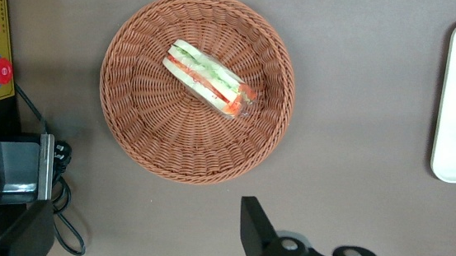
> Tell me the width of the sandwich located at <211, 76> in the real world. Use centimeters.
I'd say 5.2 cm.
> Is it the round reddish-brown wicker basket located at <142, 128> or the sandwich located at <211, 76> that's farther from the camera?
Probably the round reddish-brown wicker basket.
